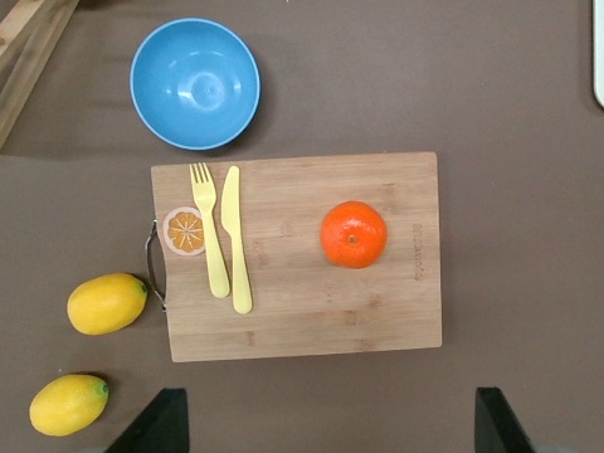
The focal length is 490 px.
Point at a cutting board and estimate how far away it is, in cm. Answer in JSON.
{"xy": [316, 308], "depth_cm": 58.3}
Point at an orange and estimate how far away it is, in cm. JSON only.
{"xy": [352, 228], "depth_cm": 51.6}
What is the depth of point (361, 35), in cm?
55.8
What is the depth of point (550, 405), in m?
0.622
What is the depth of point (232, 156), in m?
0.571
